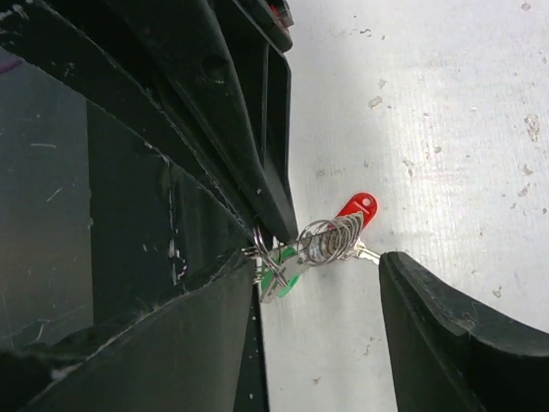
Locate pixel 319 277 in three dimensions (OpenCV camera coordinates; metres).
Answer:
(0.035, 0.055, 0.329)

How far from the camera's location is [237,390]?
33.2cm

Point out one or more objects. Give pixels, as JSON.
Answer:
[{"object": "green key", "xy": [283, 281]}, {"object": "keyring", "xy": [330, 239]}]

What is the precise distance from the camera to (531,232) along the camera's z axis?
29.9 centimetres

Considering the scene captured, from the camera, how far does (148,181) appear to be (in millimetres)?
369

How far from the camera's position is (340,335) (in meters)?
0.319

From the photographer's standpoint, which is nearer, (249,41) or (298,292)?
(249,41)

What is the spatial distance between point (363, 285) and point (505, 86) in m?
0.192

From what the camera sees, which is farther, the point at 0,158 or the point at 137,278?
the point at 0,158

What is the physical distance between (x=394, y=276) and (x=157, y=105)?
0.090 metres

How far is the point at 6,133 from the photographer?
406 mm

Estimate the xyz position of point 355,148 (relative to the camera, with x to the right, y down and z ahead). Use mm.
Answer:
(65, -46, 337)

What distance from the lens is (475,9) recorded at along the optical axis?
0.332 metres

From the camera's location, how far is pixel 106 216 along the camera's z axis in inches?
14.72

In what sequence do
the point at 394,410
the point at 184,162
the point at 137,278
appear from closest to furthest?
the point at 184,162, the point at 394,410, the point at 137,278

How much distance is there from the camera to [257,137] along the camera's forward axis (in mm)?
165

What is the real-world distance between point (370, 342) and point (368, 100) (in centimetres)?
18.8
